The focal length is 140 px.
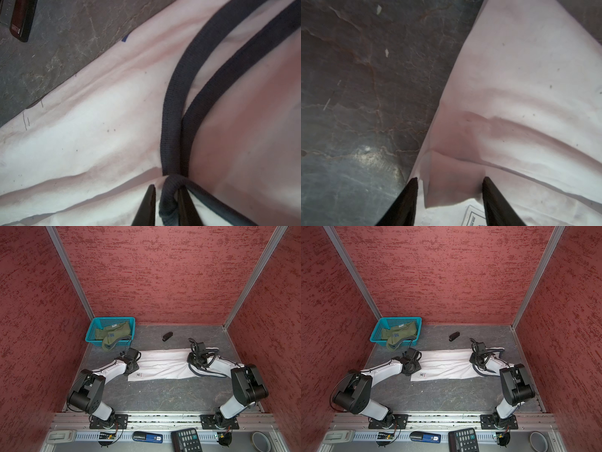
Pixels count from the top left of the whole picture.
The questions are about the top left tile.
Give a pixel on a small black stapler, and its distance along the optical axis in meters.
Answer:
[3, 9], 0.182 meters

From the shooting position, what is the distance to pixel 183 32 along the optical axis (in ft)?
0.34

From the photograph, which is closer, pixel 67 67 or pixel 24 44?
pixel 67 67

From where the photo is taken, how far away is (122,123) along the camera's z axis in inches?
5.04

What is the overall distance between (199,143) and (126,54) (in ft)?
0.31

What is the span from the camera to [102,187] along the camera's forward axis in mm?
137

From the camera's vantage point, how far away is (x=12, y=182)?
22.5cm

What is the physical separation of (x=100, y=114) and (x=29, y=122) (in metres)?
0.11

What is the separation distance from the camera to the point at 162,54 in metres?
0.11

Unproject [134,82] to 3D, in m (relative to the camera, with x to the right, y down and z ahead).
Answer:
(-0.013, -0.024, 0.120)

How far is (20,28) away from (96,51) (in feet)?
0.42

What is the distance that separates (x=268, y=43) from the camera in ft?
0.27

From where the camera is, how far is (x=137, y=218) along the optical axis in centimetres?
6.7

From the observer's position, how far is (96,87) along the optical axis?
0.14 meters

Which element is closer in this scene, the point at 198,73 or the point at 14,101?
the point at 198,73

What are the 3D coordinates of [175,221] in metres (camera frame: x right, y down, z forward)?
(0.017, 0.068, 0.093)

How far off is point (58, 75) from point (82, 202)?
14.1 cm

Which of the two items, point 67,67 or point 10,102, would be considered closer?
point 67,67
